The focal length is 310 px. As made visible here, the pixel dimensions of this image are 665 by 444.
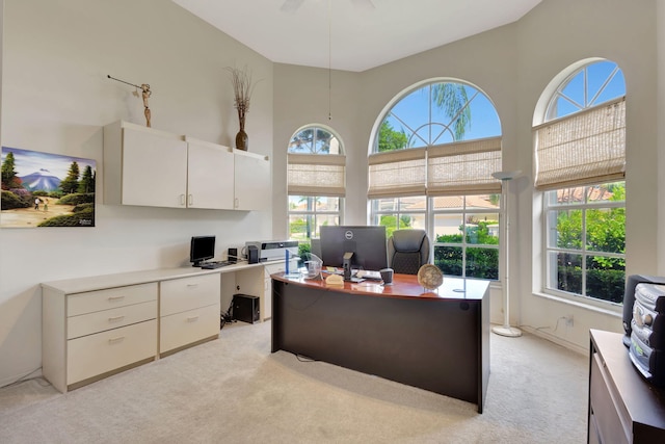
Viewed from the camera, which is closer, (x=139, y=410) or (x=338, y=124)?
(x=139, y=410)

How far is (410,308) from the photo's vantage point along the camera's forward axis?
2404 mm

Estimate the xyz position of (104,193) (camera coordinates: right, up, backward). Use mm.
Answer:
(-2132, 262, -2910)

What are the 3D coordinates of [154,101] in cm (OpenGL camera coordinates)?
(-192, 130, -335)

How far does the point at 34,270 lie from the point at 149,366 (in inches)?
47.7

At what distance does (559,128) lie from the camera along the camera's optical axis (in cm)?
332

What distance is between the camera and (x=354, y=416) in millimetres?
2072

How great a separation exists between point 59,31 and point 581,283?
18.0 ft

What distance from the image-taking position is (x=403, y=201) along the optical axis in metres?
4.75

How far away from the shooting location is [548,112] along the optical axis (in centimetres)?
359

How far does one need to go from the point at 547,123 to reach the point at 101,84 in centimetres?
458

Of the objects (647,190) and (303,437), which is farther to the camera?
(647,190)

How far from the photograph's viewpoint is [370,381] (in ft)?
8.27

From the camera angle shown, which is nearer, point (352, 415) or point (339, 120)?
point (352, 415)

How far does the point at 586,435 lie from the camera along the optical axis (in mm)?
1885

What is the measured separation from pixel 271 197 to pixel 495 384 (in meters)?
3.60

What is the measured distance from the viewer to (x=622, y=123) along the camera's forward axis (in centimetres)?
275

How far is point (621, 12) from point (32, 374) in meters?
5.88

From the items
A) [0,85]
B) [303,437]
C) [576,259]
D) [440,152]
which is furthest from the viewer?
[440,152]

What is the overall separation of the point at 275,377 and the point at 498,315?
2905mm

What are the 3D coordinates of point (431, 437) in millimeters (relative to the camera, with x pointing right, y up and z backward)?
(596, -1291, -1868)

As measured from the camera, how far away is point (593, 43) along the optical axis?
9.80ft

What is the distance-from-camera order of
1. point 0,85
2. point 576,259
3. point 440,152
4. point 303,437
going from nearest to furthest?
point 303,437 → point 0,85 → point 576,259 → point 440,152
